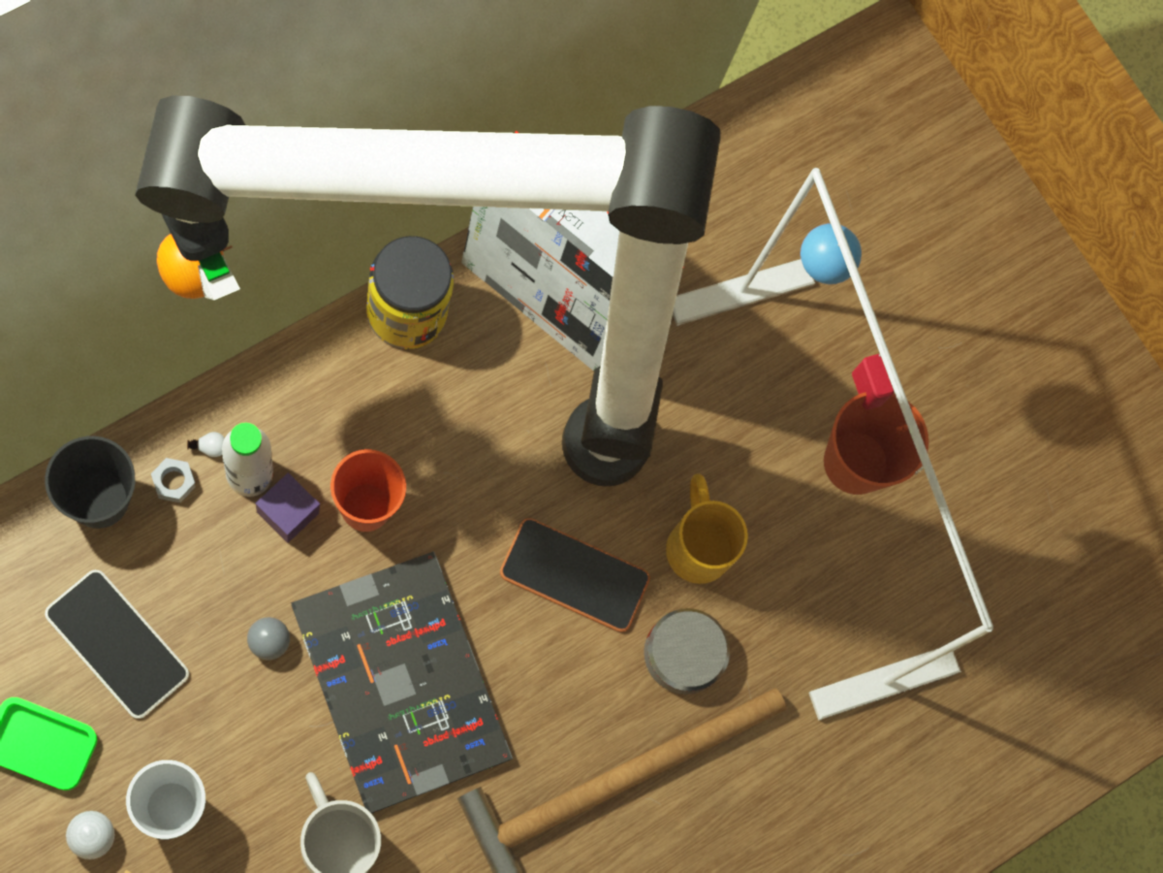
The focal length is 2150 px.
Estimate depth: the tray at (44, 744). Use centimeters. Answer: approx. 212 centimeters
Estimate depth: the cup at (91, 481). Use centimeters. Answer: approx. 219 centimeters
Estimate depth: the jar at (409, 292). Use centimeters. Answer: approx. 215 centimeters
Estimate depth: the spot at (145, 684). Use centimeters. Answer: approx. 214 centimeters
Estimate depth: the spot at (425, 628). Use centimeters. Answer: approx. 218 centimeters
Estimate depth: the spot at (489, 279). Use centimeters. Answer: approx. 228 centimeters
